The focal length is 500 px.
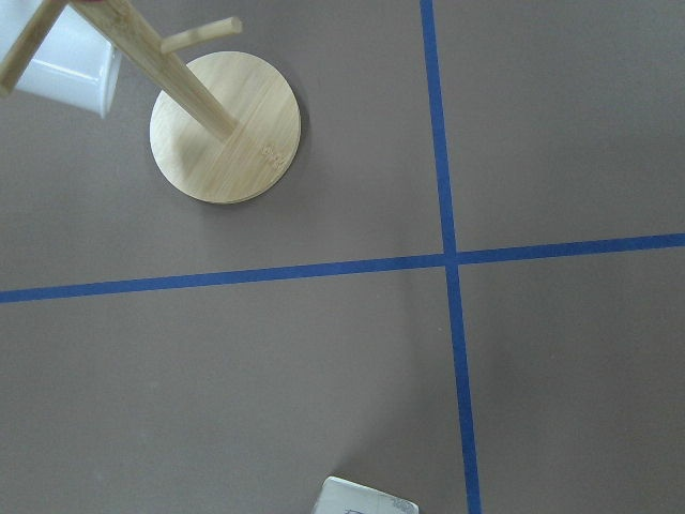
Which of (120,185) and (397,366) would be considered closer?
(397,366)

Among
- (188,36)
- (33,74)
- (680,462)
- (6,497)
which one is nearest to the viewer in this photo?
(188,36)

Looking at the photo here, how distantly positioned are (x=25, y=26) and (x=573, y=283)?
373mm

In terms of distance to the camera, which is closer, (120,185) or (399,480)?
(399,480)

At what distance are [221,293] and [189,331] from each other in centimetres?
4.0

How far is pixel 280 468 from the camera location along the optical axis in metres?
0.40

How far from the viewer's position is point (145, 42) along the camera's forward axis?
0.865 feet

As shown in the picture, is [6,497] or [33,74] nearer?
[33,74]

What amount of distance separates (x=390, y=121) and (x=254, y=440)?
28.0cm

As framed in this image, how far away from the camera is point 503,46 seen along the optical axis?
0.40m

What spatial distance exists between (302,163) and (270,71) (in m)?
0.08

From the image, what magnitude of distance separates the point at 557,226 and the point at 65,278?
40.8cm

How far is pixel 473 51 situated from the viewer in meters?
0.40

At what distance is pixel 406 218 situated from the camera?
1.310 ft

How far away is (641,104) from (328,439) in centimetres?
35.9

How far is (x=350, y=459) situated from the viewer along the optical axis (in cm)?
39.0

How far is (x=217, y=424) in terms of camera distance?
0.40 m

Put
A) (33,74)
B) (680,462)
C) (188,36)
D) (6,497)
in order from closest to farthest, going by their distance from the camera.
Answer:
1. (188,36)
2. (33,74)
3. (680,462)
4. (6,497)

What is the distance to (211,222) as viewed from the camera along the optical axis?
0.42 m

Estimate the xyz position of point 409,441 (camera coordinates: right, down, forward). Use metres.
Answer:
(0.052, 0.141, 0.387)

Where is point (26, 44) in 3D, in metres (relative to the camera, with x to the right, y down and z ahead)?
(-0.127, -0.086, 0.198)

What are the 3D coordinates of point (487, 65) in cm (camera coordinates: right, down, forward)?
(11.7, -15.6, 40.1)

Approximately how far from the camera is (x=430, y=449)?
385 mm
